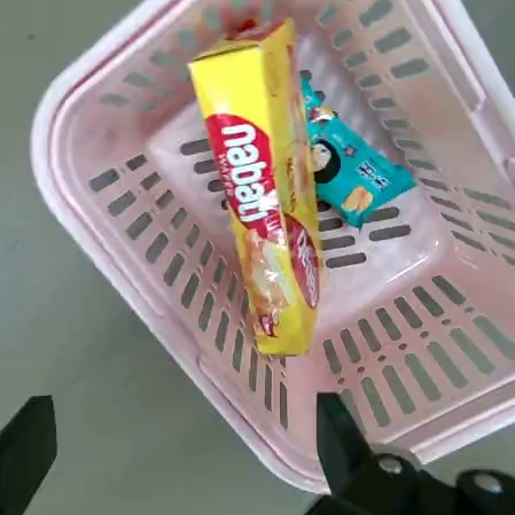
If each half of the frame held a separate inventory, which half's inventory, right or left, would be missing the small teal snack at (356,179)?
left
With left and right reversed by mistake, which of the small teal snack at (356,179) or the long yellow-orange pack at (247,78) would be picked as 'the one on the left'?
the small teal snack
